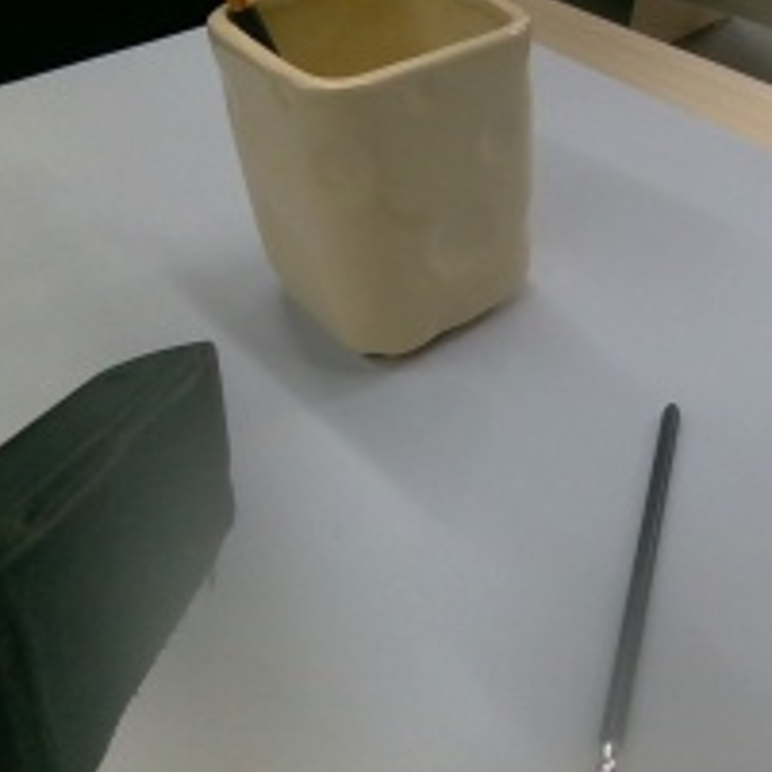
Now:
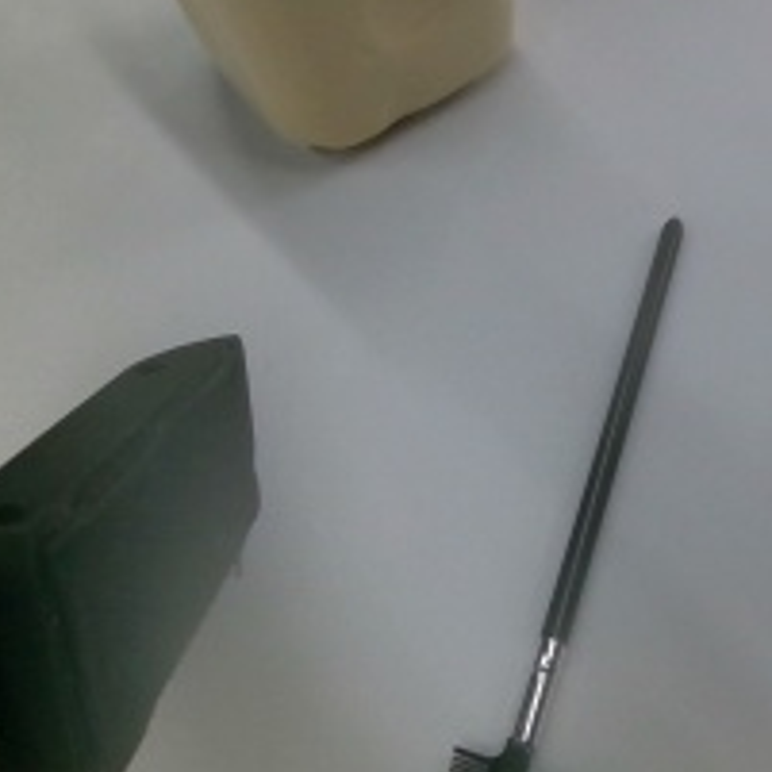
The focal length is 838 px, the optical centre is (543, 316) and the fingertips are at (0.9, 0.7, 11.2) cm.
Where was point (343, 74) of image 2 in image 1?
[404, 293]
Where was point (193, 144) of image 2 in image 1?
[263, 354]
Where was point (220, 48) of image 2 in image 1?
[301, 275]
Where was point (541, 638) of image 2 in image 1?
[597, 744]
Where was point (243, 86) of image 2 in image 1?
[314, 306]
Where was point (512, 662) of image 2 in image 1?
[572, 766]
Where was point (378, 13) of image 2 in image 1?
[439, 246]
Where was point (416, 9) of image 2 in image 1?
[465, 245]
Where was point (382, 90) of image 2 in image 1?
[433, 305]
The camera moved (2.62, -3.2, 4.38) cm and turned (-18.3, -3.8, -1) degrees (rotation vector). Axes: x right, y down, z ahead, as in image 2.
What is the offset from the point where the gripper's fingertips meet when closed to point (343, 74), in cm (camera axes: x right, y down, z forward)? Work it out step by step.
Match in image 1: (404, 293)
Lens distortion: small
With the camera's turn undone = (404, 293) rotated by (18.3, 3.8, 1) degrees = (457, 12)
Shift in x = 457 - 343 = 114 px
Pixels from centre = 457 - 543 = -86 px
Depth = (focal length * move right - pixels from centre * move ahead) / shift = (838 * 2.62 - (-86) * 4.38) / 114 = (2195.56 - (-376.68)) / 114 = 2572.24 / 114 = 22.6 cm
Right of the camera = (x - centre x) * depth / focal length = (343 - 543) * 22.6 / 838 = -5.4 cm
Down from the camera = (y - centre y) * depth / focal length = (74 - 316) * 22.6 / 838 = -6.5 cm
From the fingertips = (right, down, depth) - fingertips = (-5.4, -6.5, 22.6) - (0.9, 0.7, 11.2) = (-6.3, -7.2, 11.4) cm
Is that point where the fingertips would close? no
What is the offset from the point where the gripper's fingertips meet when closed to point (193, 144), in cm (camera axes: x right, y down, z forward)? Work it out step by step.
Match in image 1: (263, 354)
Lens distortion: small
With the camera's turn undone = (263, 354) rotated by (18.3, 3.8, 1) degrees = (316, 78)
Shift in x = 316 - 193 = 123 px
Pixels from centre = 316 - 543 = -227 px
Depth = (focal length * move right - pixels from centre * move ahead) / shift = (838 * 2.62 - (-227) * 4.38) / 123 = (2195.56 - (-994.26)) / 123 = 3189.82 / 123 = 25.9 cm
Right of the camera = (x - centre x) * depth / focal length = (193 - 543) * 25.9 / 838 = -10.8 cm
Down from the camera = (y - centre y) * depth / focal length = (144 - 316) * 25.9 / 838 = -5.3 cm
From the fingertips = (right, down, depth) - fingertips = (-10.8, -5.3, 25.9) - (0.9, 0.7, 11.2) = (-11.7, -6.0, 14.7) cm
Is that point where the fingertips would close? no
